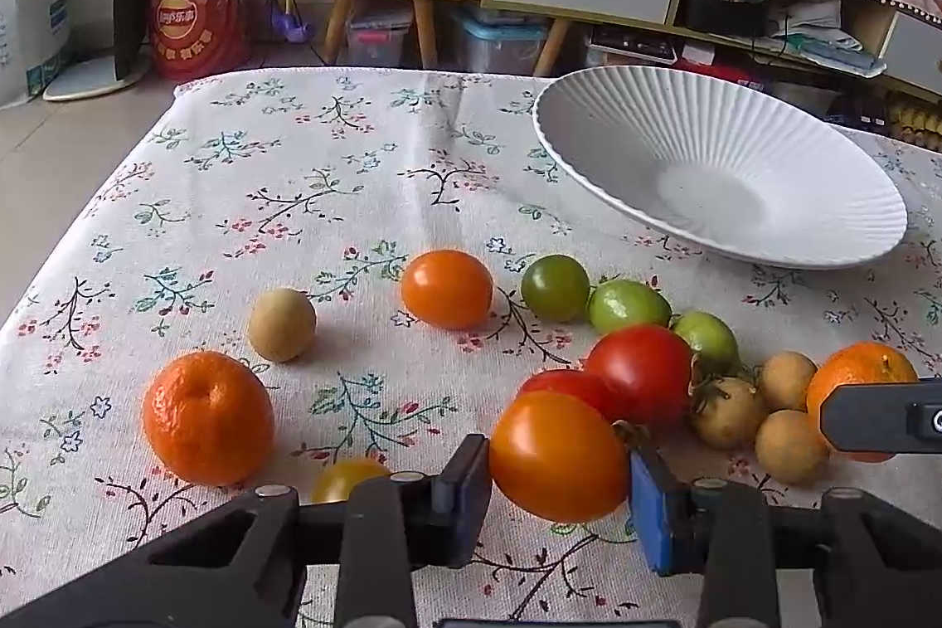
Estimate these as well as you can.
**Question:** Should the photographer's focus distance for the green fruit at column 555, row 284 be set nearer or farther compared with that for the smooth orange tomato at column 555, row 455?
**Answer:** farther

**Question:** Reading the photo left to right like a line of English text, do you come to the white ribbed plate at column 725, row 167 before or after the photo's centre?
**Answer:** after

